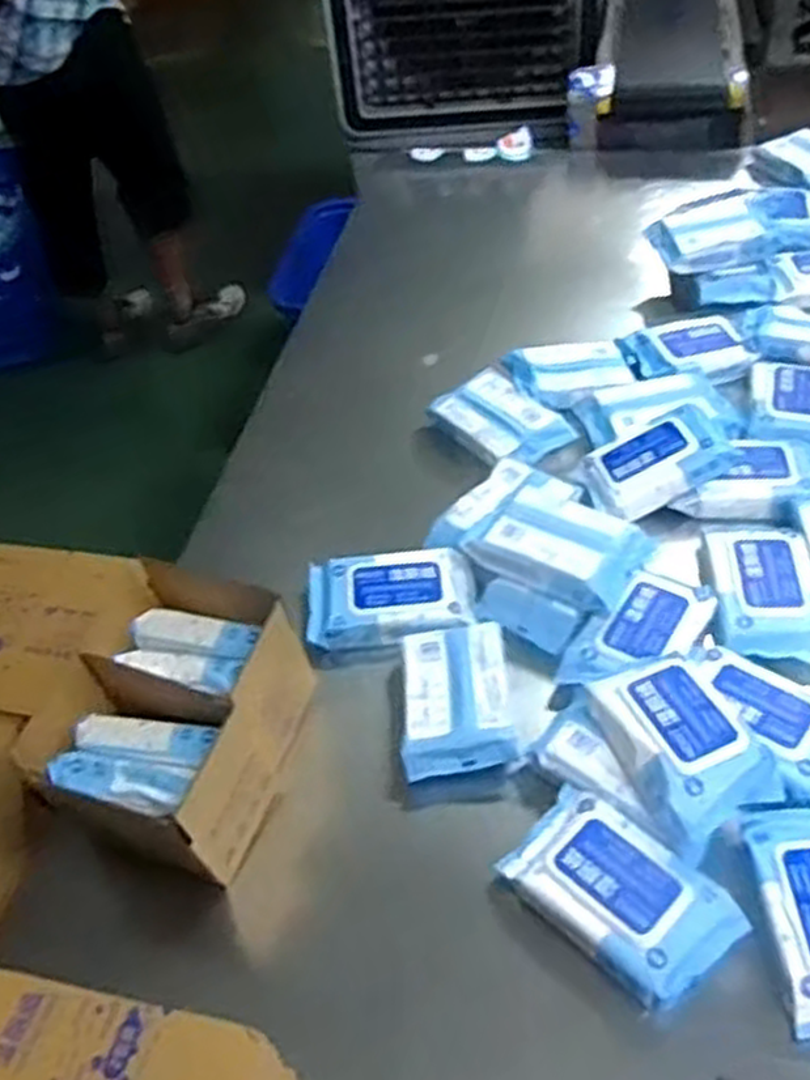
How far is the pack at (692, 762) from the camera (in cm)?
83.8
